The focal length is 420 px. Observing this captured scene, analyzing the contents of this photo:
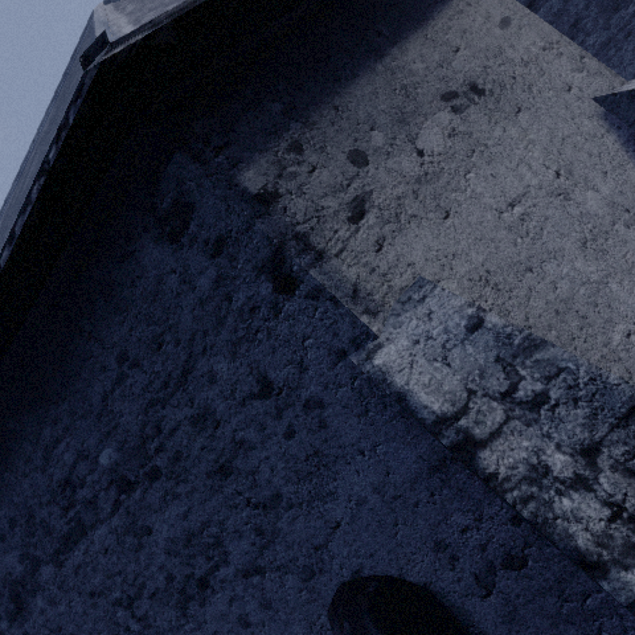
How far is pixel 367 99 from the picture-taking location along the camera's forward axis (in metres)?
3.24

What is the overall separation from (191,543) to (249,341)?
5.83ft

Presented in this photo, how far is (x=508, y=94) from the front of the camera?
140 inches

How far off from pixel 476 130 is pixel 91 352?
136 inches

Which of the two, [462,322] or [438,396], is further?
[462,322]

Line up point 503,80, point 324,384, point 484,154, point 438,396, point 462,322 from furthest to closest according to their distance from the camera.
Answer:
point 503,80 > point 484,154 > point 324,384 > point 462,322 > point 438,396

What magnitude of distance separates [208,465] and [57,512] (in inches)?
69.7

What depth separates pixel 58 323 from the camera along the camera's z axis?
129 inches

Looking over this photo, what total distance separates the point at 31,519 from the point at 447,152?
485cm

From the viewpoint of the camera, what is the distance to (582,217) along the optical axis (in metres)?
3.27

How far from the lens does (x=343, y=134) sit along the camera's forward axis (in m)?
3.09

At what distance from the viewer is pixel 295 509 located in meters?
3.00

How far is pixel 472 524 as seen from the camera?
2689mm

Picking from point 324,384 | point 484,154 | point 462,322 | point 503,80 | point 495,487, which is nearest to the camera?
point 495,487

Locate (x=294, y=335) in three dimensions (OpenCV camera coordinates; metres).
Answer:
(-0.16, 0.12, 2.78)

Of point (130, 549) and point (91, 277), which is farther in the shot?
point (130, 549)

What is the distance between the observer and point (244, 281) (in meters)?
2.80

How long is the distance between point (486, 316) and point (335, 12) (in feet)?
9.31

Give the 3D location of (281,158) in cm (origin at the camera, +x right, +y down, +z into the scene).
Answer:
(-26, -110, 292)

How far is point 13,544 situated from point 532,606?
447cm

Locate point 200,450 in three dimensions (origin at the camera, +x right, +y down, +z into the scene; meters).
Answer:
(-0.89, 1.01, 3.13)

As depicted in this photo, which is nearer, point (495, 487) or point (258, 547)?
point (495, 487)

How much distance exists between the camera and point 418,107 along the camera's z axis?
3314mm
